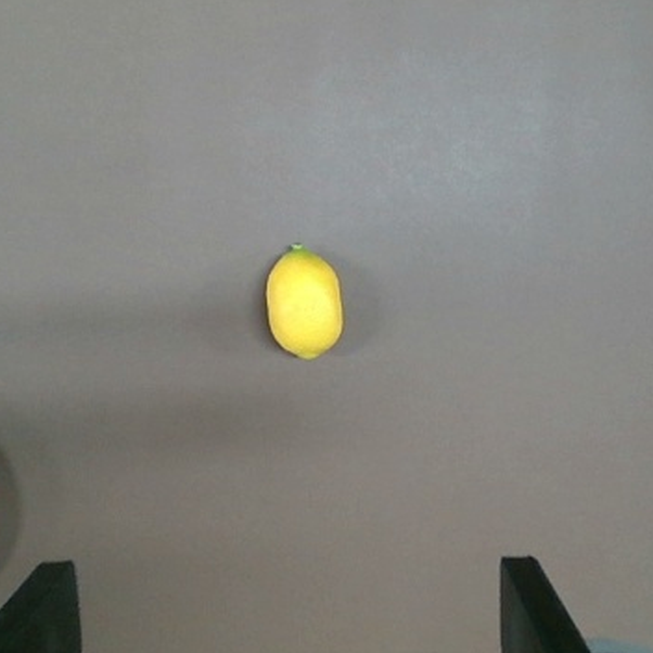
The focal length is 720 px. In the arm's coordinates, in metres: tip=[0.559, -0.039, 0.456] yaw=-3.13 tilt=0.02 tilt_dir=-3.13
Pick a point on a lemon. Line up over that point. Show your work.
Lemon: at (303, 284)
Spot straight below the gripper: (308, 324)
Offset right in the picture ~ -0.004 m
Offset up in the picture ~ 0.031 m
Picture right, in the arm's axes = (cos(yaw), sin(yaw)) = (cos(-3.13), sin(-3.13)) = (-1.000, -0.012)
Picture up, in the arm's axes = (-sin(yaw), cos(yaw)) = (0.012, -1.000)
Move = offset right * picture right + offset up * picture up = -0.004 * (-1.000, -0.012) + 0.031 * (0.012, -1.000) = (0.004, -0.031) m
Goal = tip + move = (0.559, -0.039) + (0.004, -0.031) = (0.563, -0.070) m
Distance to move = sqrt(0.004**2 + (-0.031)**2) = 0.031 m
Lined up before moving (within 0.02 m)? 0.031 >= 0.02, so no
